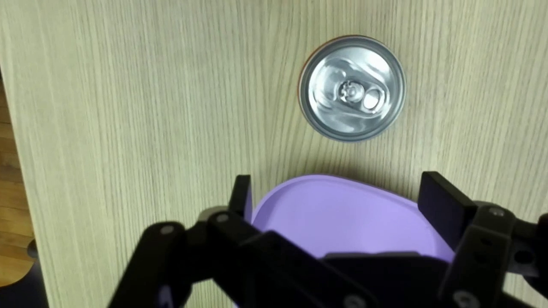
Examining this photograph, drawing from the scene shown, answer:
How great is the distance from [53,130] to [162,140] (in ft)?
0.38

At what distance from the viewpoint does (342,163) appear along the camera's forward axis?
276 mm

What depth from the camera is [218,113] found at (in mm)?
283

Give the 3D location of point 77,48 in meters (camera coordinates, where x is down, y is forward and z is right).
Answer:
(-0.094, 0.290, -0.185)

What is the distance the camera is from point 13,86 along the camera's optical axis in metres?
0.31

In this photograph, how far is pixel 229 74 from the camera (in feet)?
0.90

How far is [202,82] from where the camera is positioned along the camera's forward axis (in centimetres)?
27.9

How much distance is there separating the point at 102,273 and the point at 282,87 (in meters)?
0.28

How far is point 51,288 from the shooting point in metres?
0.36

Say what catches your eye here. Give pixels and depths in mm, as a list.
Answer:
- orange can (352, 89): 161 mm

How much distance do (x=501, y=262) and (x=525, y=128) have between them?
0.726 ft

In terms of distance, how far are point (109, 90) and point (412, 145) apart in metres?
0.28

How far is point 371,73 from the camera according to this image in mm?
158

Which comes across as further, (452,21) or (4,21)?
(4,21)

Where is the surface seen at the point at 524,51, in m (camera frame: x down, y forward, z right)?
(-0.074, 0.235, 0.186)

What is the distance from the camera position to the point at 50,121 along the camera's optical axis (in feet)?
1.02

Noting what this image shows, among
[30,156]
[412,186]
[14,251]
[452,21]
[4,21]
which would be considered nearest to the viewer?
[452,21]

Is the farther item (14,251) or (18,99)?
(14,251)
